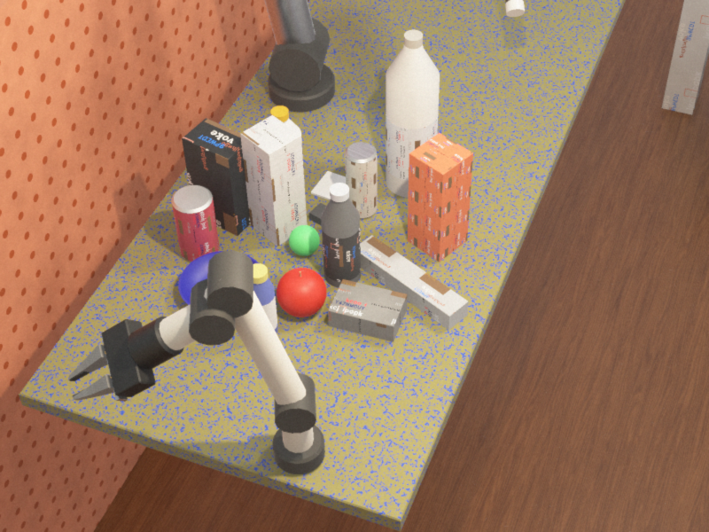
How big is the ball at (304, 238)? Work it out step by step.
Actual span ≈ 5.0 cm
Opposite edges: (304, 225), (304, 255)
Span in the image = 255 - 225 = 30 px
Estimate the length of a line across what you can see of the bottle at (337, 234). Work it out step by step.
Actual span ≈ 5.8 cm
Opposite edges: (321, 235), (358, 234)
Span in the image = sqrt((358 - 321)^2 + (235 - 234)^2) = 37 px
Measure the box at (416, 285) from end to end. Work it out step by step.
Actual span ≈ 21.0 cm
Opposite edges: (361, 247), (462, 318)
Span in the image = sqrt((462 - 361)^2 + (318 - 247)^2) = 123 px
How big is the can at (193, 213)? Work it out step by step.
Actual span ≈ 11.9 cm
Opposite edges: (189, 185), (201, 255)
Span in the image = sqrt((201 - 189)^2 + (255 - 185)^2) = 71 px
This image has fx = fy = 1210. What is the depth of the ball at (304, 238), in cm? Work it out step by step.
Depth = focal length * actual span / span in the image = 1210 * 5.0 / 30 = 201.7 cm
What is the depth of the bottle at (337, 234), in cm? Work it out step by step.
Depth = focal length * actual span / span in the image = 1210 * 5.8 / 37 = 189.7 cm
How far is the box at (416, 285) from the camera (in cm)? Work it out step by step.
Depth = focal length * actual span / span in the image = 1210 * 21.0 / 123 = 206.6 cm
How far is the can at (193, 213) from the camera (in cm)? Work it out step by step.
Depth = focal length * actual span / span in the image = 1210 * 11.9 / 71 = 202.8 cm
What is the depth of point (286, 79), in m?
2.243
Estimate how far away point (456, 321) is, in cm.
190.5
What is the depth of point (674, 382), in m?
2.939
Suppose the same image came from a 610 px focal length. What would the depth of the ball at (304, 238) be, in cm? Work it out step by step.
Depth = focal length * actual span / span in the image = 610 * 5.0 / 30 = 101.7 cm
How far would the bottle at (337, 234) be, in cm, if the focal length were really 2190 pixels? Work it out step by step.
Depth = focal length * actual span / span in the image = 2190 * 5.8 / 37 = 343.3 cm
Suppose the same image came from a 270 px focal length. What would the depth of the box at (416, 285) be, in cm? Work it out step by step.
Depth = focal length * actual span / span in the image = 270 * 21.0 / 123 = 46.1 cm
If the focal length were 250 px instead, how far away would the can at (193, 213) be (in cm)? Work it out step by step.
Depth = focal length * actual span / span in the image = 250 * 11.9 / 71 = 41.9 cm
